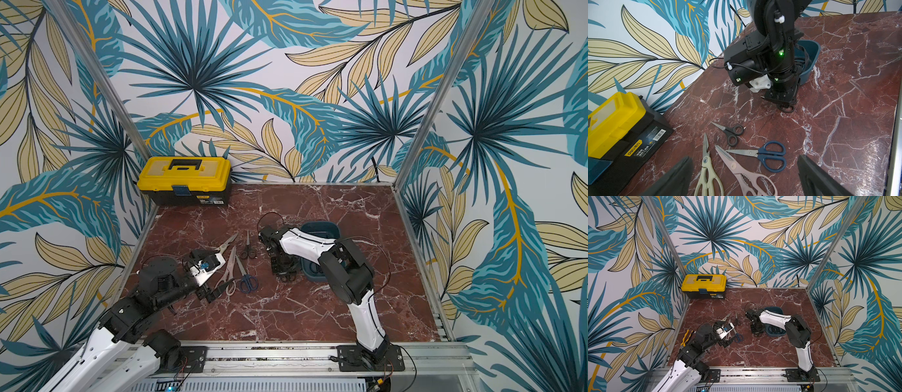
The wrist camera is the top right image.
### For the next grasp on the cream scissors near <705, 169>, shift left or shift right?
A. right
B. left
B

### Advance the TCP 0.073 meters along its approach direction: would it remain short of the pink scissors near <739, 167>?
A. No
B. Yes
B

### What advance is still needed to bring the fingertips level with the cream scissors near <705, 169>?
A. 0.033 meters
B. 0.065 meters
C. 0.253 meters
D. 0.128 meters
D

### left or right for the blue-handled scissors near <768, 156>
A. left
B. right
B

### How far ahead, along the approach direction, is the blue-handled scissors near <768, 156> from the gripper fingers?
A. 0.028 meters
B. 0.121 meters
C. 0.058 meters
B

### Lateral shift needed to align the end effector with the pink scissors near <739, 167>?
0.014 meters to the left

